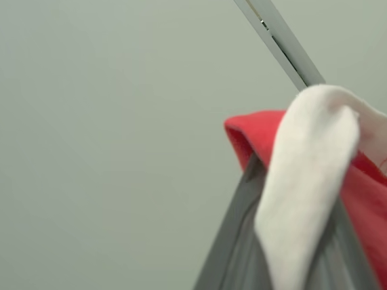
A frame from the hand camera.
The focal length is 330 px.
> Which is closer: point column 279, row 74, point column 41, row 49?
point column 41, row 49
> depth of point column 180, row 64
Use centimeters. A rough figure will do.
approximately 57 centimetres
> So is point column 121, row 262 further from the camera than 100 centimetres, would you say?
no
> Based on this photo, what's the distance between point column 180, row 64 and point column 13, row 43 in centimeters? A rough figure will do.
approximately 23 centimetres
> How far off is point column 36, row 41 from whoever took this picture in centimeters? A rough figure will do.
approximately 49 centimetres
> How far off is point column 13, row 43 from whoever took this picture in centimeters? A rough figure will do.
approximately 48 centimetres
> Depth to point column 111, row 209, please. Use centimeters. A rough figure will do.
approximately 51 centimetres
